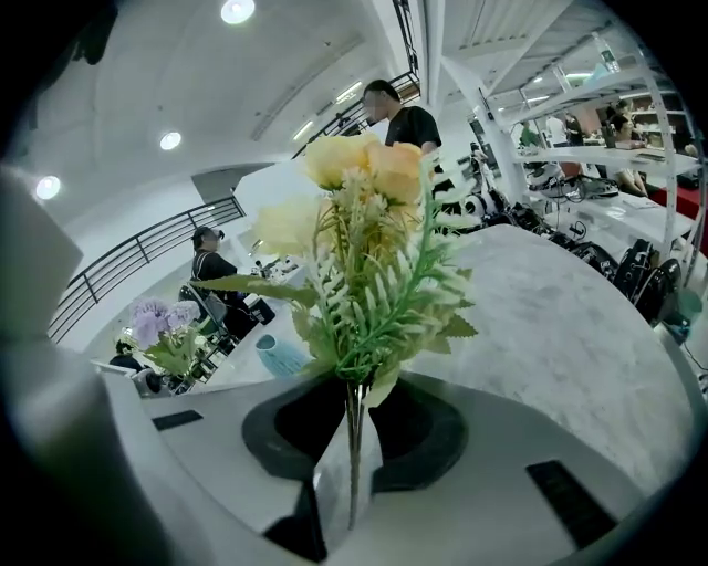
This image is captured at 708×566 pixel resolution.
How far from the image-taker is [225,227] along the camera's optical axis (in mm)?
3827

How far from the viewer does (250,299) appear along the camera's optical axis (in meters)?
0.714

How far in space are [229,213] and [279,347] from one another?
5867 mm

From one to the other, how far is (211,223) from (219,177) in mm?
1930

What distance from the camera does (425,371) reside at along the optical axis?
0.191 meters

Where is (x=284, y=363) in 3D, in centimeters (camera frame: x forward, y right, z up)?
(21.7, -10.5, -11.2)

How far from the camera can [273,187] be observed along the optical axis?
3540mm

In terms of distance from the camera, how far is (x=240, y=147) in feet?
14.174

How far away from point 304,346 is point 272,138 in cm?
842.3

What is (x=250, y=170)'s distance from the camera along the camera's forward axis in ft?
16.289

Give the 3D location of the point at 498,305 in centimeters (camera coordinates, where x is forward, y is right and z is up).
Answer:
(20.4, 20.8, -3.0)

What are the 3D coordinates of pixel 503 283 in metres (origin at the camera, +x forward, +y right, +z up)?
(0.227, 0.245, 0.003)

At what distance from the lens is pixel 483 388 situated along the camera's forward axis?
13.4 cm

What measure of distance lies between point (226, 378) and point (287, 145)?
905.9 cm

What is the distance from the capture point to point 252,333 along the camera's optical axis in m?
0.752

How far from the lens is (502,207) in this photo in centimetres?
176.7

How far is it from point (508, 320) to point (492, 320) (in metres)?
0.021

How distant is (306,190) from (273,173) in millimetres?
1122
